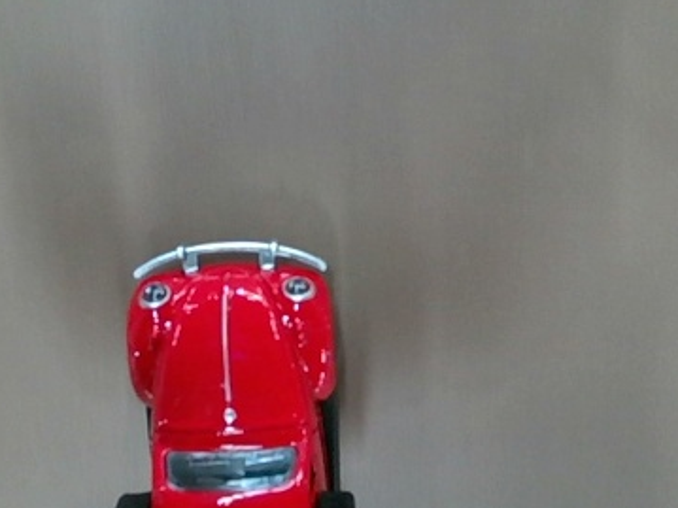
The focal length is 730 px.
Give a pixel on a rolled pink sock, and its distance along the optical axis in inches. no rolled pink sock in view
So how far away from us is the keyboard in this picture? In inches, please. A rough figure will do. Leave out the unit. no keyboard in view
